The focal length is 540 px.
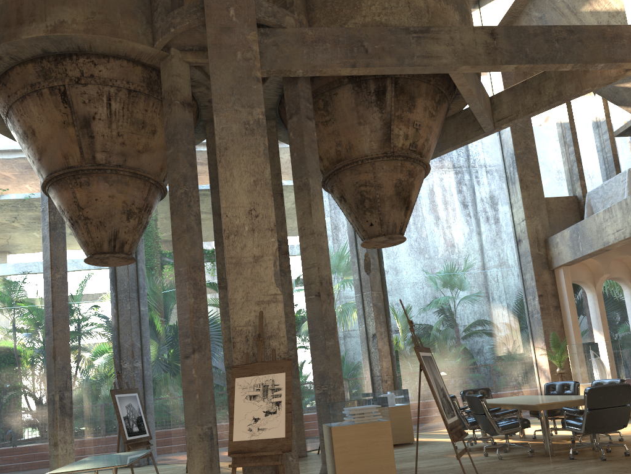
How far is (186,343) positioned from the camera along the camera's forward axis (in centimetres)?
744

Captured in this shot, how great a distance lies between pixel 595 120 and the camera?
49433mm

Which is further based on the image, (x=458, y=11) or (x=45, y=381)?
(x=45, y=381)

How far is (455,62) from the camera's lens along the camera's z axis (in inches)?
335

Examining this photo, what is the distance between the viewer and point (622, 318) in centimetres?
4954

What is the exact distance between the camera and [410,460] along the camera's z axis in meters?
7.76

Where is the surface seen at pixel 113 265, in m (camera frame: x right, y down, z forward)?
(-3.49, 0.49, 9.41)

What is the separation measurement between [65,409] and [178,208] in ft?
15.5

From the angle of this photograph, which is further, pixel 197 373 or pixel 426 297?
pixel 426 297

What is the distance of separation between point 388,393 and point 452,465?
33.7 metres

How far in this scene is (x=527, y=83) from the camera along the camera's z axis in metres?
10.4

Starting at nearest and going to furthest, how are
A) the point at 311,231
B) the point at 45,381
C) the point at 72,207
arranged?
the point at 311,231
the point at 72,207
the point at 45,381

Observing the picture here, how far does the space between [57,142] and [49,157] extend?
0.30 metres

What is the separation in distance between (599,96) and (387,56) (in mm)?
8114

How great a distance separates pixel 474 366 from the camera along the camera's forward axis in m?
46.5

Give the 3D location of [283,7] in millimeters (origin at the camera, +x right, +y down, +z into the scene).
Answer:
(-517, -3651, 9312)

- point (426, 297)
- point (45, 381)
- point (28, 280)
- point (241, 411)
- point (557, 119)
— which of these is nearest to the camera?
point (241, 411)

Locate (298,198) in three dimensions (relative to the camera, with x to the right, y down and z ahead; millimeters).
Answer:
(-251, -559, 8321)

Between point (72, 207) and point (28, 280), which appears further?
point (28, 280)

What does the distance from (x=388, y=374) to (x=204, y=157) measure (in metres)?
38.9

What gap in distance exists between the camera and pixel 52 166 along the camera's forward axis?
8660 millimetres

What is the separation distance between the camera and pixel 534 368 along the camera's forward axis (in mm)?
44265

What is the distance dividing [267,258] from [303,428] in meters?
4.50
